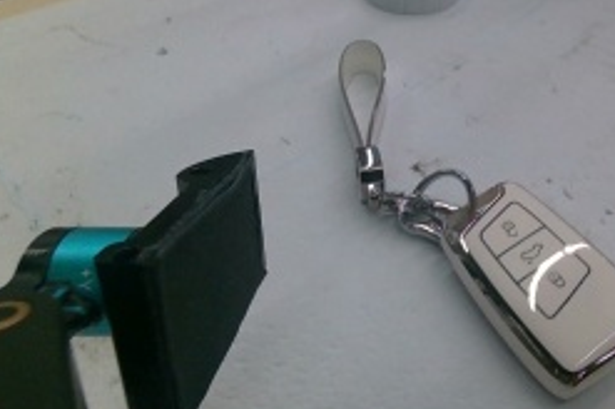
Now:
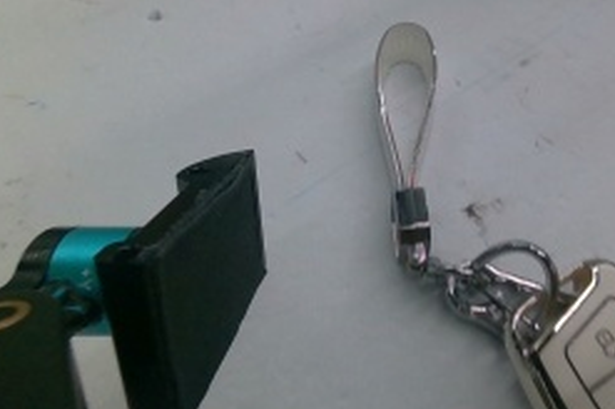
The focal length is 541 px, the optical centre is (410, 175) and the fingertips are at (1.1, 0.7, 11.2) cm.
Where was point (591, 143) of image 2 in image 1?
[508, 118]
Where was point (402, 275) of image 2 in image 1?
[365, 211]
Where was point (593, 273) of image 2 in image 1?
[501, 188]
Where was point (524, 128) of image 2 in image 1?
[456, 112]
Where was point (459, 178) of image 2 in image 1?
[407, 147]
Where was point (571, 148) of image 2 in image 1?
[492, 122]
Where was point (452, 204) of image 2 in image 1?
[401, 164]
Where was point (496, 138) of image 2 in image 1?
[435, 119]
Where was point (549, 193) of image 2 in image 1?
[475, 152]
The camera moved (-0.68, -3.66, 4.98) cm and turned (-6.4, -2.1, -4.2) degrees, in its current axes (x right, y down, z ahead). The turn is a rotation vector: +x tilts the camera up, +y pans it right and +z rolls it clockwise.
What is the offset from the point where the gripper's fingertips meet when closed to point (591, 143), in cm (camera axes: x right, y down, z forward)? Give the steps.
Same point in image 1: (508, 118)
Lens distortion: small
Corrected for the turn = (508, 118) rotated by (6.4, 2.1, 4.2) degrees = (537, 64)
Disparity in y = 64 − 143 = -79 px
Pixels from centre = 64 − 175 = -111 px
Depth = (focal length × move down − pixels from centre × move ahead) ÷ disparity = (541 × (-3.66) − (-111) × 4.98) ÷ (-79) = (-1980.06 − (-552.78)) ÷ (-79) = -1427.28 ÷ (-79) = 18.1 cm
Right of the camera = (x − centre x) × depth ÷ focal length = (591 − 410) × 18.1 ÷ 541 = 6.1 cm
Down from the camera = (y − centre y) × depth ÷ focal length = (143 − 175) × 18.1 ÷ 541 = -1.1 cm
Offset = (right, down, depth) − fingertips = (6.1, -1.1, 18.1) − (1.1, 0.7, 11.2) = (5.0, -1.8, 6.9) cm
Would closing now pinch that exact spot? no
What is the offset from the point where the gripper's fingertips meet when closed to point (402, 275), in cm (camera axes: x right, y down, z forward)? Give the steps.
Same point in image 1: (365, 211)
Lens distortion: small
Corrected for the turn = (365, 211) rotated by (6.4, 2.1, 4.2) degrees = (385, 148)
Disparity in y = 148 − 275 = -127 px
Pixels from centre = 148 − 175 = -27 px
Depth = (focal length × move down − pixels from centre × move ahead) ÷ disparity = (541 × (-3.66) − (-27) × 4.98) ÷ (-127) = (-1980.06 − (-134.46)) ÷ (-127) = -1845.6 ÷ (-127) = 14.5 cm
Right of the camera = (x − centre x) × depth ÷ focal length = (402 − 410) × 14.5 ÷ 541 = -0.2 cm
Down from the camera = (y − centre y) × depth ÷ focal length = (275 − 175) × 14.5 ÷ 541 = 2.7 cm
Offset = (right, down, depth) − fingertips = (-0.2, 2.7, 14.5) − (1.1, 0.7, 11.2) = (-1.3, 2.0, 3.3) cm
Would closing now pinch that exact spot? no
